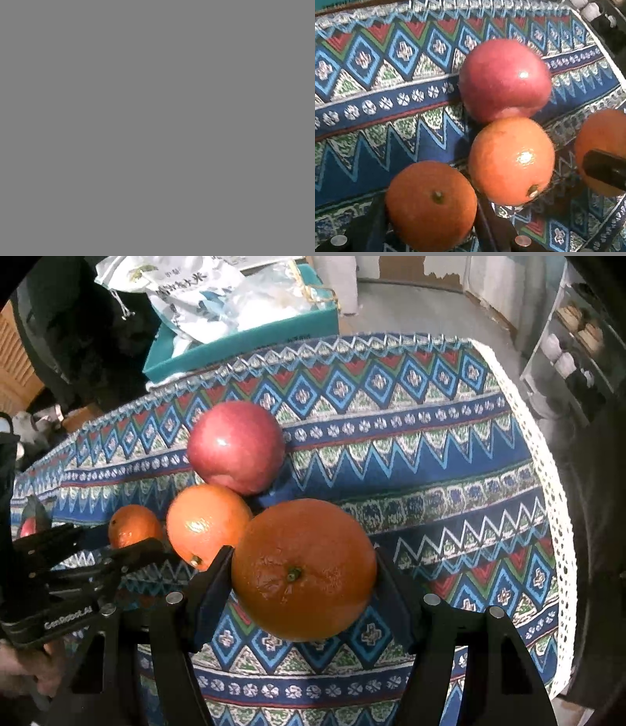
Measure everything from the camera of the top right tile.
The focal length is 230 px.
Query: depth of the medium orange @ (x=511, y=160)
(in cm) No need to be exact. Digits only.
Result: 13
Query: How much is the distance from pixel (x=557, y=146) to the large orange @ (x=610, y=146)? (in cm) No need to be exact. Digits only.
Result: 9
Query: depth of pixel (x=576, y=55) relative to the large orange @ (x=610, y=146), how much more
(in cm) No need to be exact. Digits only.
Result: 16
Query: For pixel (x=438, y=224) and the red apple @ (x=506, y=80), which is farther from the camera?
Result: red apple @ (x=506, y=80)
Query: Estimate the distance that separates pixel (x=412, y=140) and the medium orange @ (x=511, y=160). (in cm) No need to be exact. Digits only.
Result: 8
